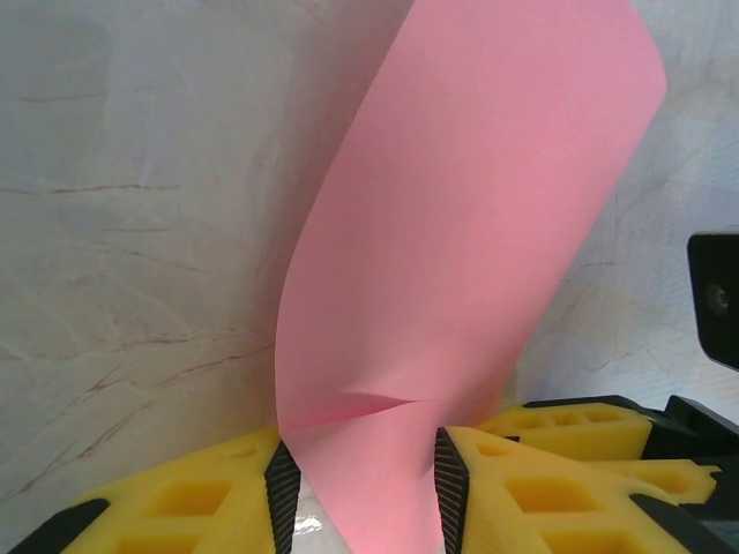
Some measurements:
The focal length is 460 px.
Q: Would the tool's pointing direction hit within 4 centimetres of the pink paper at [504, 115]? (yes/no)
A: no
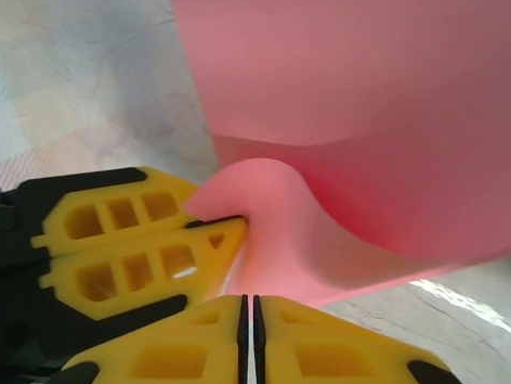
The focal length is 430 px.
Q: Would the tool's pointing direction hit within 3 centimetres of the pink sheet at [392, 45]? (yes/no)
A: no
